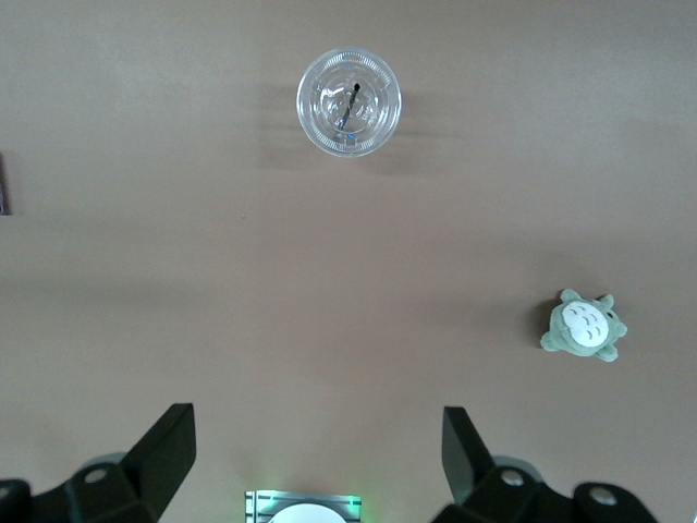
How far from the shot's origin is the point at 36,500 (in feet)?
0.34

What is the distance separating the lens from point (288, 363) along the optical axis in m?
0.63

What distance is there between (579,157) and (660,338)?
0.31 m

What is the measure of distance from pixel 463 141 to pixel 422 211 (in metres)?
0.10

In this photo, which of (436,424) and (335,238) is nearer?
(335,238)

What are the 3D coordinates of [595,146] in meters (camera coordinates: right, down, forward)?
(0.316, -0.151, 0.541)

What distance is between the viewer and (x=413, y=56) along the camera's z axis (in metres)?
0.51

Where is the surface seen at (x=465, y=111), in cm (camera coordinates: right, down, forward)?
(14.4, -19.1, 53.0)

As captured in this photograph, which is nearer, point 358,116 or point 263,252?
point 358,116

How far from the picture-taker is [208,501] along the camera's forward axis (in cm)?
71.2

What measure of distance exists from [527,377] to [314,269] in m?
0.36

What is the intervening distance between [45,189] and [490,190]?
1.953 feet

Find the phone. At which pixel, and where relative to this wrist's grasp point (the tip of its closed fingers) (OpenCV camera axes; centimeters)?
(1, 199), offset (-45.8, -14.5, 39.6)

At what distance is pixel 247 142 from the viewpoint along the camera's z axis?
54.2cm

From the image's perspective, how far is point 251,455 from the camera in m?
0.68

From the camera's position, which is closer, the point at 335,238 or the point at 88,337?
the point at 335,238

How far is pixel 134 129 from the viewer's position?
1.763 feet

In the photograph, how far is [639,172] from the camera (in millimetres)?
550
